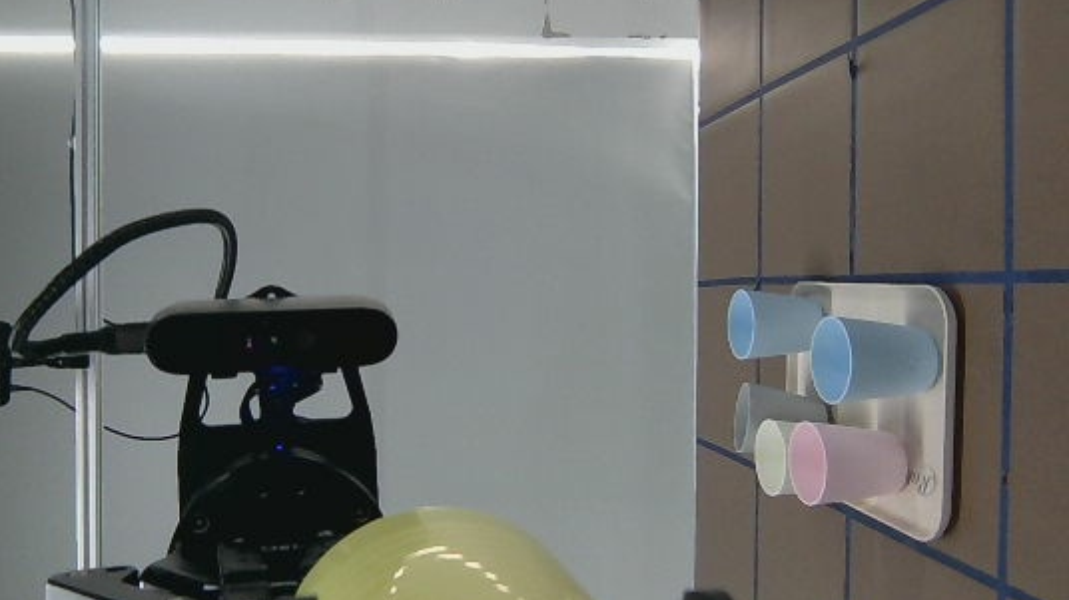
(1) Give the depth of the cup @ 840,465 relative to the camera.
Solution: 0.819 metres.
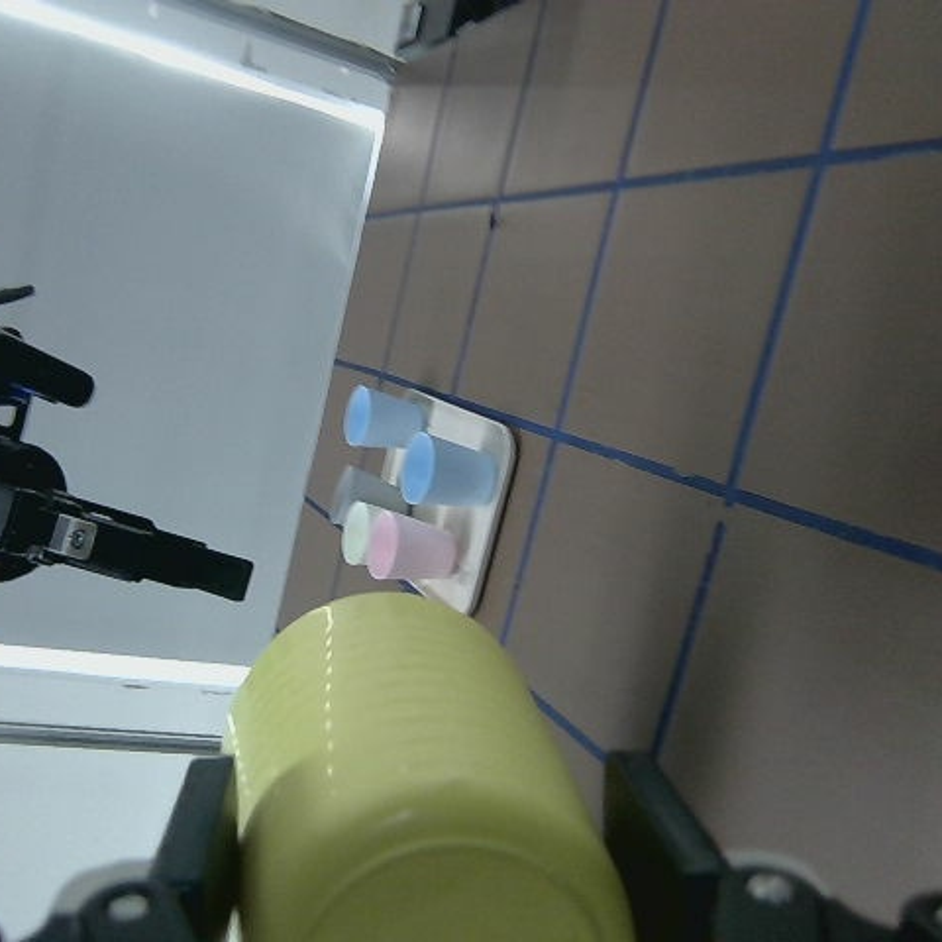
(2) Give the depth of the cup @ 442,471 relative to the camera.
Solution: 0.939 metres.
